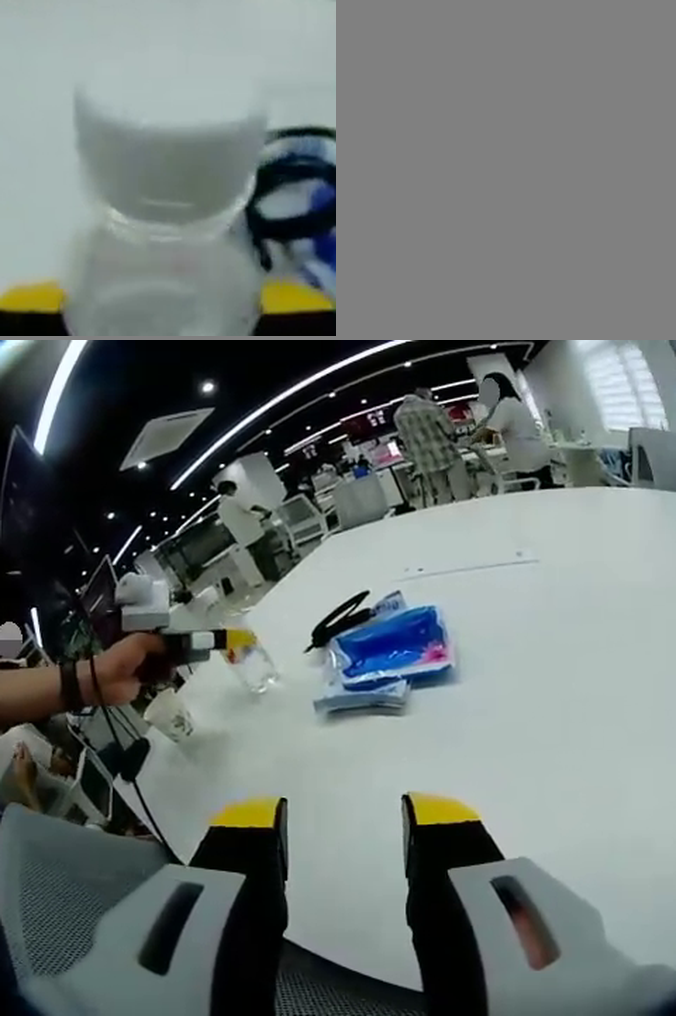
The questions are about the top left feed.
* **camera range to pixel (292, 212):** 0.258 metres
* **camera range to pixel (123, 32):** 0.528 metres
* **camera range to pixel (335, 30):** 0.683 metres
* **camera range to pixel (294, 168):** 0.265 metres
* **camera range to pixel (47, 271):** 0.209 metres
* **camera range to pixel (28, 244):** 0.222 metres
